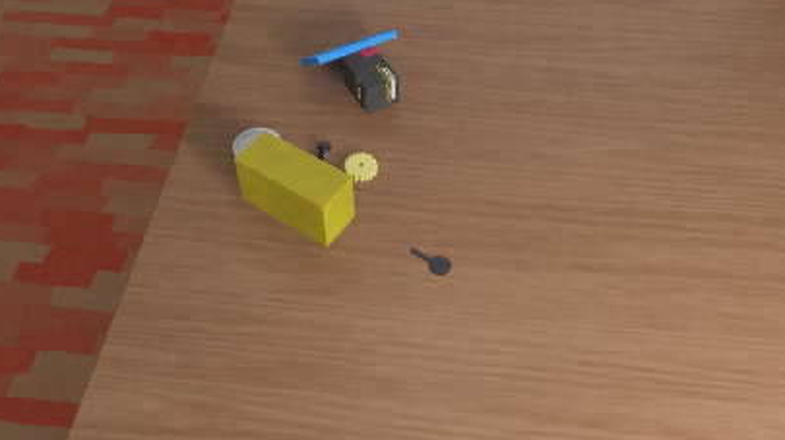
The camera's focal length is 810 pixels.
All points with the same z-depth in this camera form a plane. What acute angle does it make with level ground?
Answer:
Around 38°
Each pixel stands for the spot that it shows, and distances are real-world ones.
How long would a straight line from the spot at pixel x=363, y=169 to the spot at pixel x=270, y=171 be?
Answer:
Around 131 mm
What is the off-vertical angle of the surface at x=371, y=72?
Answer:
Around 89°
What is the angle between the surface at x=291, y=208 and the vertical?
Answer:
Around 0°
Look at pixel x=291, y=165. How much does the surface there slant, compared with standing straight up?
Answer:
Around 90°
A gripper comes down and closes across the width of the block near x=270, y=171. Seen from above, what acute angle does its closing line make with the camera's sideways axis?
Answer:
Around 56°
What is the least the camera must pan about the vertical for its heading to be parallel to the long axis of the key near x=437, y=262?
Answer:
Around 55°
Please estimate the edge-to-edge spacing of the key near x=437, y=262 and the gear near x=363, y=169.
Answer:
Around 114 mm
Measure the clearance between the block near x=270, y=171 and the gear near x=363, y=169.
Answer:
Around 43 mm
